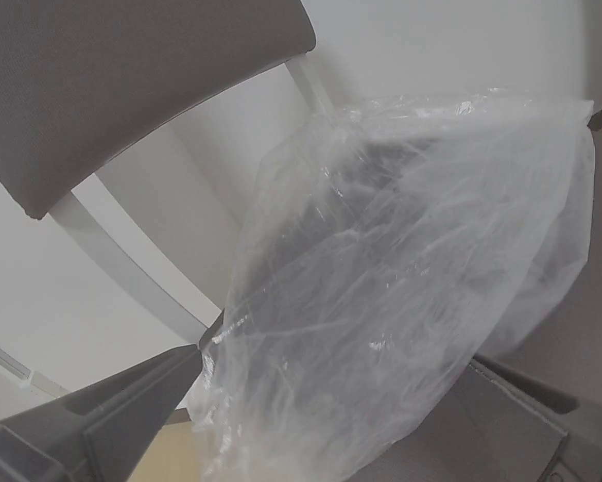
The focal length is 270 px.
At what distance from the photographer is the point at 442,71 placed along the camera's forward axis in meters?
0.478

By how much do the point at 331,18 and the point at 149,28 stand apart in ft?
1.249

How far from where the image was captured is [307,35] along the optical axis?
297 millimetres

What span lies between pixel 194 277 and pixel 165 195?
13.3cm

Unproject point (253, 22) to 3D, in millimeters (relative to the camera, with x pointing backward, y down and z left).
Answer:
(-233, -235, 56)

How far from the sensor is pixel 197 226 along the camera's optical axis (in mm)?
433

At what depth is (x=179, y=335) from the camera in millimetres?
235

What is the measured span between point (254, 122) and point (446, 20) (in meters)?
0.475

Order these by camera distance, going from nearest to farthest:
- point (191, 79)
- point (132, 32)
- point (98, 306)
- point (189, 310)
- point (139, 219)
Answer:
point (132, 32), point (191, 79), point (189, 310), point (139, 219), point (98, 306)

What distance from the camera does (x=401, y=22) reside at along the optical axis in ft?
1.342

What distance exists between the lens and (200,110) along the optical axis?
0.464 m

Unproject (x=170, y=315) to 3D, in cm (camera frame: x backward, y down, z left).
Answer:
(-23.1, 7.0, 12.1)

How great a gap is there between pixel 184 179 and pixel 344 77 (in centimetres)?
36.9

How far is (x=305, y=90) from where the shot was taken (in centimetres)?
35.3

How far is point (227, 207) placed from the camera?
0.594m

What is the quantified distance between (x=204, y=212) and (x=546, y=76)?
3.234ft

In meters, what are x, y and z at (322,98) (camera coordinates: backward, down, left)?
(-0.359, -0.210, -0.030)

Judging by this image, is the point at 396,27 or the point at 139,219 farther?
the point at 396,27

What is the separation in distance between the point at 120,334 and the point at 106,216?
30.5cm

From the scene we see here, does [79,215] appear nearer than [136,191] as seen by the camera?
Yes

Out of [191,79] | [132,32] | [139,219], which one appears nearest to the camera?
[132,32]

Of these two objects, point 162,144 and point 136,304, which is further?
point 162,144

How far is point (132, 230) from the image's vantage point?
0.281 metres
